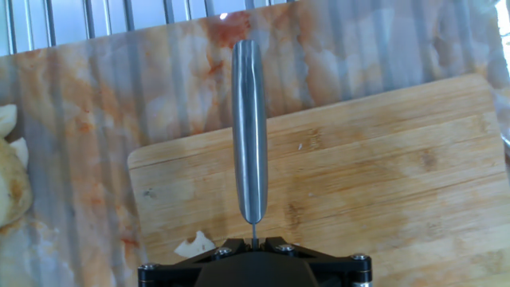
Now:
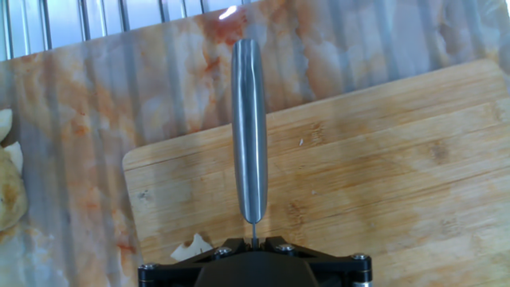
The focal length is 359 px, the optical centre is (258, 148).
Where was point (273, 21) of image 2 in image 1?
[276, 28]
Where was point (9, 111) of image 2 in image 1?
[14, 106]
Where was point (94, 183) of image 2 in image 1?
[98, 180]
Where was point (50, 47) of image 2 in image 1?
[54, 44]
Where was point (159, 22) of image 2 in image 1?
[164, 24]
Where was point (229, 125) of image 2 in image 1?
[231, 127]
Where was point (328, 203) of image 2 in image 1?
[324, 205]
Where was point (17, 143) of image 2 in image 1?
[22, 139]
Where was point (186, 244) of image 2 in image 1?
[188, 240]
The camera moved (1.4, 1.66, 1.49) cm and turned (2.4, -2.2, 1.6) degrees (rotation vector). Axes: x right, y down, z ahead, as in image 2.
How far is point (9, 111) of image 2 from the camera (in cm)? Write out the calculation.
Match in image 1: (14, 106)
Lens distortion: small
Corrected for the turn = (14, 106) rotated by (-2.4, 2.2, -1.6) degrees = (34, 128)
Disparity in x = 34 - 9 = 25 px
Pixels from centre = 34 - 258 = -224 px
Depth = (focal length × move right - pixels from centre × move ahead) / disparity = (359 × 1.4 - (-224) × 1.49) / 25 = (502.6 - (-333.76)) / 25 = 836.36 / 25 = 33.5 cm
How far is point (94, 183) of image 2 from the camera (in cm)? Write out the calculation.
Match in image 1: (98, 180)
Lens distortion: small
Corrected for the turn = (98, 180) rotated by (-2.4, 2.2, -1.6) degrees = (115, 199)
Disparity in x = 115 - 94 = 21 px
Pixels from centre = 115 - 258 = -143 px
Depth = (focal length × move right - pixels from centre × move ahead) / disparity = (359 × 1.4 - (-143) × 1.49) / 21 = (502.6 - (-213.07)) / 21 = 715.67 / 21 = 34.1 cm
